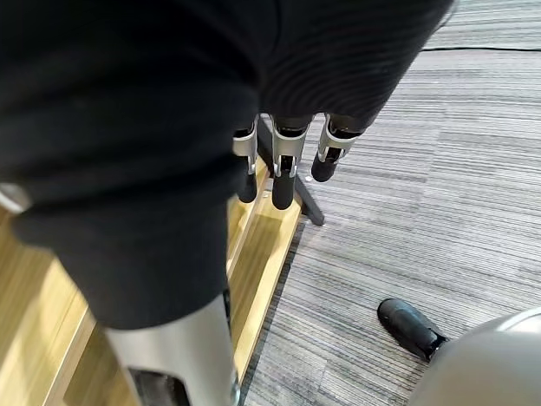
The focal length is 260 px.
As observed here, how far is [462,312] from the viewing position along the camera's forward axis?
0.46m

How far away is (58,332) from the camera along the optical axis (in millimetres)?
209

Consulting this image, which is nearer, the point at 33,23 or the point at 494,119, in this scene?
the point at 33,23

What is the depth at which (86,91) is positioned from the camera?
0.119 ft

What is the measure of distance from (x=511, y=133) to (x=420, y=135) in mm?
161

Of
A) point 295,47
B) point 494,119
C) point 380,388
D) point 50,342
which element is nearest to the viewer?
point 295,47

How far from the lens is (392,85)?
75 mm

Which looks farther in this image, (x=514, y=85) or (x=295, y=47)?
(x=514, y=85)

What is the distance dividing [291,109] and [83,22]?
0.05 m

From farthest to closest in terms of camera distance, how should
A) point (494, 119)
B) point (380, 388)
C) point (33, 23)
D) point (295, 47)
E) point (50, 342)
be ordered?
point (494, 119), point (380, 388), point (50, 342), point (295, 47), point (33, 23)

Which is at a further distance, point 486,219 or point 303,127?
point 486,219

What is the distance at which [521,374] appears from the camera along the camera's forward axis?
0.15 meters

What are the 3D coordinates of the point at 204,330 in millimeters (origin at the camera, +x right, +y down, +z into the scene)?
(-16, 30, 60)

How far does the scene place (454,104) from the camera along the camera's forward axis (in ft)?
1.94

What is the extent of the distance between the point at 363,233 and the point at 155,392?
56.1 centimetres

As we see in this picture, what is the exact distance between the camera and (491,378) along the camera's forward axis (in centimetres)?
16.2

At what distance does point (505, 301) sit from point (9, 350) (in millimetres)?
685

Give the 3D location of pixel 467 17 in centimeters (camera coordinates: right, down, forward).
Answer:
(47.5, -44.6, 64.4)

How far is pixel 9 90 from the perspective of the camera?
1.33 inches

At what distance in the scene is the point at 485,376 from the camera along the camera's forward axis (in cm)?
16.7

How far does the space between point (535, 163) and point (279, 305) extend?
1.891 ft

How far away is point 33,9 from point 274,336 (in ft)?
2.04

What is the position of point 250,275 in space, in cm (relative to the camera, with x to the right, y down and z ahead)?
(-4.0, 14.8, 52.3)
